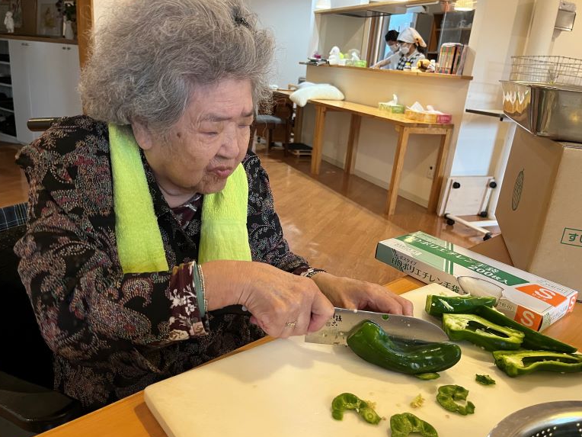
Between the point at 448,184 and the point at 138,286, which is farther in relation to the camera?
the point at 448,184

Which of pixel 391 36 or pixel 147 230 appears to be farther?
pixel 391 36

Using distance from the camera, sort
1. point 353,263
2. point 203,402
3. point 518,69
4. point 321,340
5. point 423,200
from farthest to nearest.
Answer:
point 423,200 → point 518,69 → point 353,263 → point 321,340 → point 203,402

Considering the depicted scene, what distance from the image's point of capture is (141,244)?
33.9 inches

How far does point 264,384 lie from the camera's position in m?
0.65

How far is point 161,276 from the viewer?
2.18 ft

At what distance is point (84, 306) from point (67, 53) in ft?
14.6

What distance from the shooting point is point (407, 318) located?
790 mm

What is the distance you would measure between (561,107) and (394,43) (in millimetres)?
4165

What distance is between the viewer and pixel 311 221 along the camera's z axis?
353 cm

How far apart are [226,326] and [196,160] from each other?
1.24ft

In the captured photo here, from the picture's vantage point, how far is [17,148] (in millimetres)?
5248

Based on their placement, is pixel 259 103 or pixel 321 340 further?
pixel 259 103

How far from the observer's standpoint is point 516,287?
0.97 metres

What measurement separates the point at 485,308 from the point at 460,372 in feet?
0.56

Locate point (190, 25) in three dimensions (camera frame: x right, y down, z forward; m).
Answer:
(-0.17, -0.33, 0.77)

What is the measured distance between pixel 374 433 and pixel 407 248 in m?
0.60

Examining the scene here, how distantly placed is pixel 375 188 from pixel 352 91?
1.29 meters

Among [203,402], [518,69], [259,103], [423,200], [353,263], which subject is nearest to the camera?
[203,402]

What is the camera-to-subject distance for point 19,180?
4059 mm

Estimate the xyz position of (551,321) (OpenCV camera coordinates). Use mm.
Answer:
(528, 209, 913)

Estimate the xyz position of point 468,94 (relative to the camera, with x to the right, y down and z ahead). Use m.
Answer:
(1.43, -1.00, 3.66)

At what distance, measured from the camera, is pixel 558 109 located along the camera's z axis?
39.3 inches
